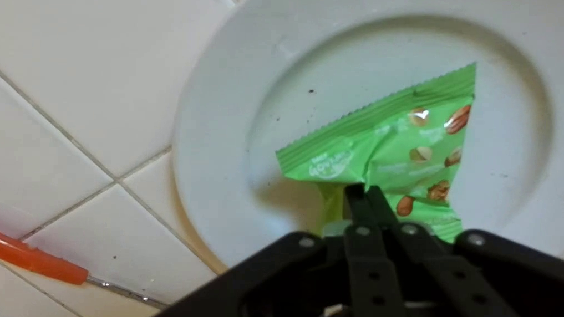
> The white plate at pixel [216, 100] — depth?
17.3 cm.
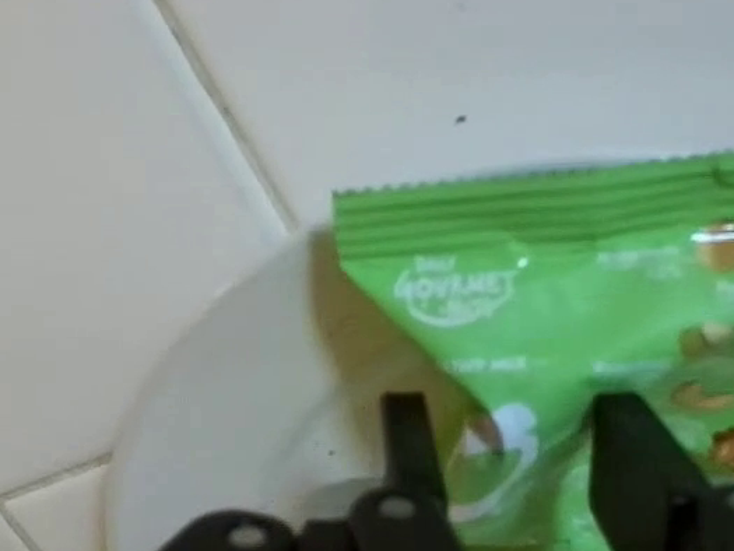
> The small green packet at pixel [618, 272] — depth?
16.3 cm.
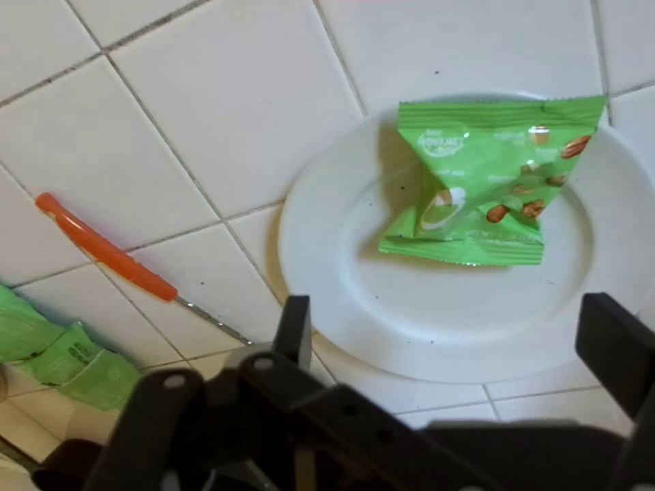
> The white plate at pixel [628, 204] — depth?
24.2 cm.
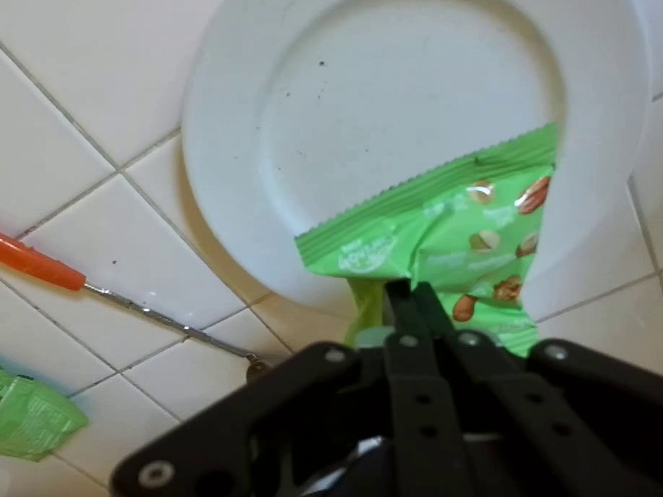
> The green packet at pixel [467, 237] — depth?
16.0 cm.
